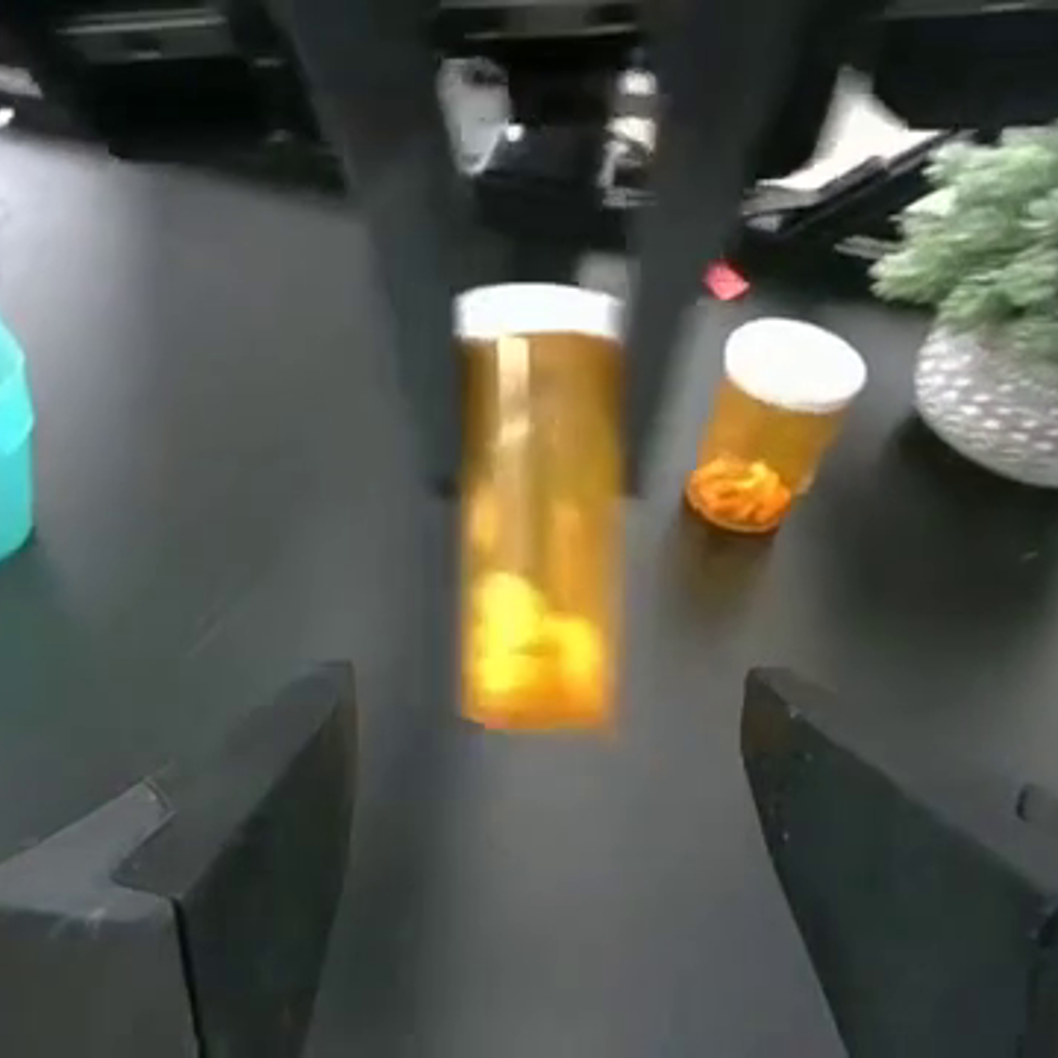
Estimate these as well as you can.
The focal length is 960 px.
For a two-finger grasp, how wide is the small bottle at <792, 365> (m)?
0.040 meters
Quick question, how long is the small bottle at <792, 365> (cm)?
7.6 centimeters
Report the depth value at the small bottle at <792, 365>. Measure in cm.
31.7 centimeters
